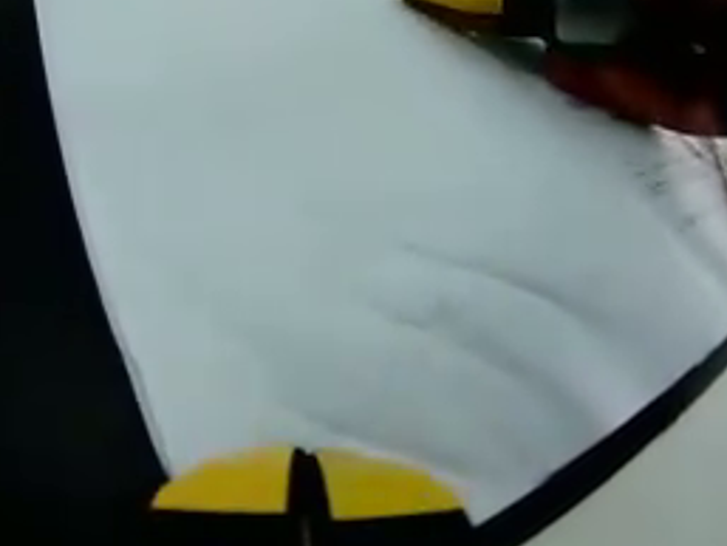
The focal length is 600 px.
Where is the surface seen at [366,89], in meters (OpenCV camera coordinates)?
(0.002, -0.069, 0.217)

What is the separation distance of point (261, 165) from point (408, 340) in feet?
0.23

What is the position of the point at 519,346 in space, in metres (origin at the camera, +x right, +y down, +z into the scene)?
(0.043, 0.021, 0.160)

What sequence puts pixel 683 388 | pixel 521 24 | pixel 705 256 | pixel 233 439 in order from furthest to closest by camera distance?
pixel 521 24
pixel 705 256
pixel 683 388
pixel 233 439

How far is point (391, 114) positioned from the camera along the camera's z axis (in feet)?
0.69

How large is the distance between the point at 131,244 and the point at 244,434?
0.06 m

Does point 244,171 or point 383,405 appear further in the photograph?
point 244,171

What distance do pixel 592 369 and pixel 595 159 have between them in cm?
9.9

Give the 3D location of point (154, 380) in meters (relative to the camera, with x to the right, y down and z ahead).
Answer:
(-0.047, 0.026, 0.129)

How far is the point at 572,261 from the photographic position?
185mm

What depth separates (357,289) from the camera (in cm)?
16.0

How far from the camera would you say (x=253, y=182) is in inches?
6.88

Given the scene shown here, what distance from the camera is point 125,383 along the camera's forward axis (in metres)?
0.13

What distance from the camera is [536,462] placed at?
14.1 centimetres

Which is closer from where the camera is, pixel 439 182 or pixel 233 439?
pixel 233 439

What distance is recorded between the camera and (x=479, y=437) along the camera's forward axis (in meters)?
0.14

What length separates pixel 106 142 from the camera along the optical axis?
0.556ft

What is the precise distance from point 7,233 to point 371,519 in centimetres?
12.1

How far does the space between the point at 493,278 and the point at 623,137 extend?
0.12 meters

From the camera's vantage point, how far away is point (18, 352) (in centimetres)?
12.3

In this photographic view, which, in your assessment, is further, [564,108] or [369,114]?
[564,108]

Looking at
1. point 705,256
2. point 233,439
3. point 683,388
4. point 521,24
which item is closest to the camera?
point 233,439

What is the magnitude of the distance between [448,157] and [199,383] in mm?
118
